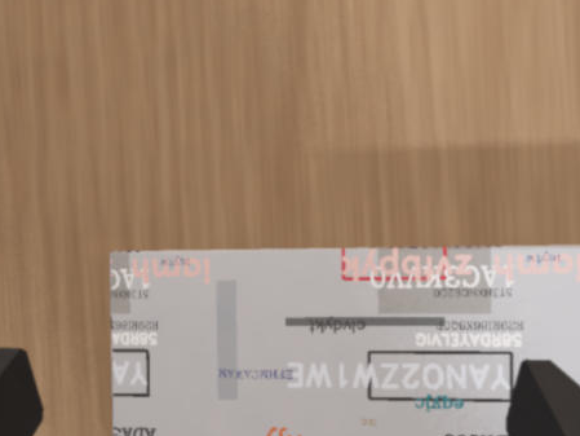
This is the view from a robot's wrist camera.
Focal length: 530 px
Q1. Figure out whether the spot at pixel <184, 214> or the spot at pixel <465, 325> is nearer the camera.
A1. the spot at pixel <465, 325>

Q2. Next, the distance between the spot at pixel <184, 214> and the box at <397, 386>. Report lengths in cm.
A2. roughly 8.6 cm

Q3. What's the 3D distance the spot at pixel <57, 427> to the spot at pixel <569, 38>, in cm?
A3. roughly 20.4 cm

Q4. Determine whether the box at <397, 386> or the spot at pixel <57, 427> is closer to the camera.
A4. the box at <397, 386>

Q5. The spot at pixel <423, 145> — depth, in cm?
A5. roughly 16.6 cm

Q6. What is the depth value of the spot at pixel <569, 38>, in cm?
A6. roughly 16.1 cm

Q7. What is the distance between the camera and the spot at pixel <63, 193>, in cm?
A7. roughly 18.2 cm

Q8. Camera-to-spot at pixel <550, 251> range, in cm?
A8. roughly 13.9 cm

